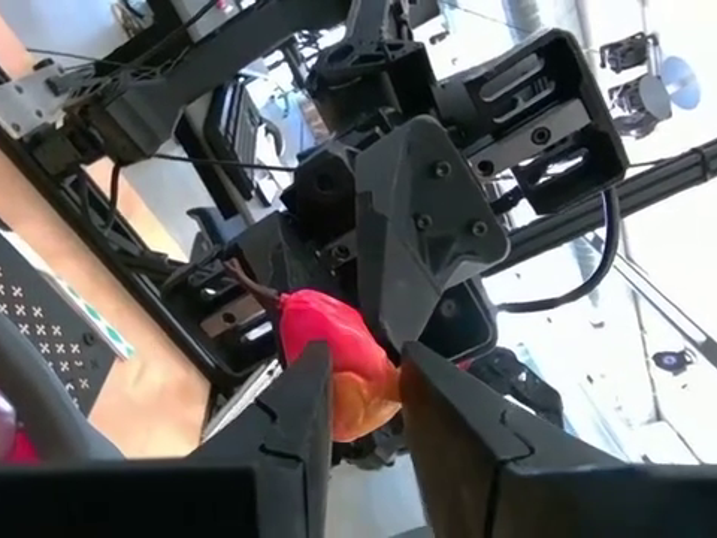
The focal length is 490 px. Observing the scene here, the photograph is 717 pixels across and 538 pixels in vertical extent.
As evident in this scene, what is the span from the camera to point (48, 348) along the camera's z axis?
10.38 inches

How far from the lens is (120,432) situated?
0.465m

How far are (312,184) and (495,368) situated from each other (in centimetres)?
65.2

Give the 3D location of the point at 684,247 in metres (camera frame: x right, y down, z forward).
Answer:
(2.414, -0.160, 3.774)

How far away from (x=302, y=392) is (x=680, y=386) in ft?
16.661

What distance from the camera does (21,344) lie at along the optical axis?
0.154 metres

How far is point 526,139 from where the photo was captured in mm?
169

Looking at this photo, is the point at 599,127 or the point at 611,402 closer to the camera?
the point at 599,127

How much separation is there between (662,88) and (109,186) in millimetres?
2705

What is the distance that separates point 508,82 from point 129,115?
0.426 m

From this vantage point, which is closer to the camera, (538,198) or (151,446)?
(538,198)

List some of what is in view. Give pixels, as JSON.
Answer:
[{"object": "long red-orange-yellow fruit", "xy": [338, 359]}]

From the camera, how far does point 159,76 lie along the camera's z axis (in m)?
0.475

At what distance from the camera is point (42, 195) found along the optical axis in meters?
0.501

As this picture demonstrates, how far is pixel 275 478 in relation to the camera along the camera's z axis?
1.68 inches

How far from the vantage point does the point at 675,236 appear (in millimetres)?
3851

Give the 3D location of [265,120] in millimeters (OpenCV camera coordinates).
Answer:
(-262, -414, 1332)

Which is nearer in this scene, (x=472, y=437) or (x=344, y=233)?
(x=472, y=437)
